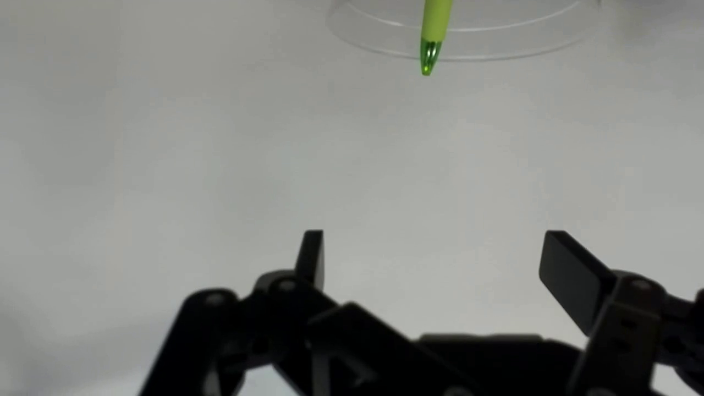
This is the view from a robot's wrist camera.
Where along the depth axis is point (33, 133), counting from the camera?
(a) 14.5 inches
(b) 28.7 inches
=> (a) 14.5 inches
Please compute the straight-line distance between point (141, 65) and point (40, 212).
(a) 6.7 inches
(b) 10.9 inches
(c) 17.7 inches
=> (a) 6.7 inches
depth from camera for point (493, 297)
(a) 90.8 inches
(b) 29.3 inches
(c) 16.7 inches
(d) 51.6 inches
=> (c) 16.7 inches
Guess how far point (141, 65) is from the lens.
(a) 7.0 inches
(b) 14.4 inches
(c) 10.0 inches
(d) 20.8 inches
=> (b) 14.4 inches
